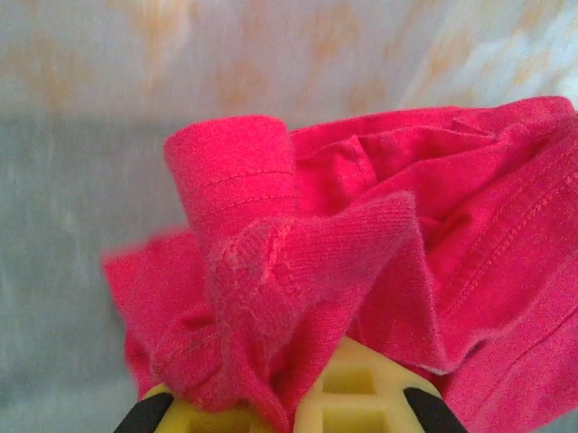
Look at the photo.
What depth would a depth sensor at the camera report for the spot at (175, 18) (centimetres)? 25 cm.
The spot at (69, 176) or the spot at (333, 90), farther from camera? The spot at (333, 90).
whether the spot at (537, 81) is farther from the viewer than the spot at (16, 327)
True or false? True.
